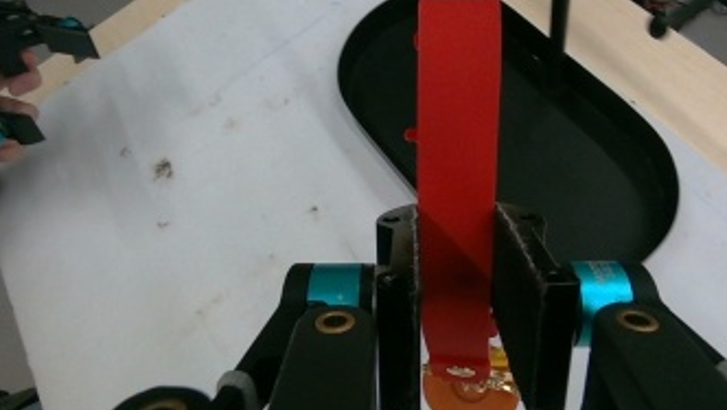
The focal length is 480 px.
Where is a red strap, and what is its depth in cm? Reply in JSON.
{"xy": [454, 152], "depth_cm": 10.2}
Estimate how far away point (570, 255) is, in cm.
32.8
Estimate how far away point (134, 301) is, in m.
0.382
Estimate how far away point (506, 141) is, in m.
0.369
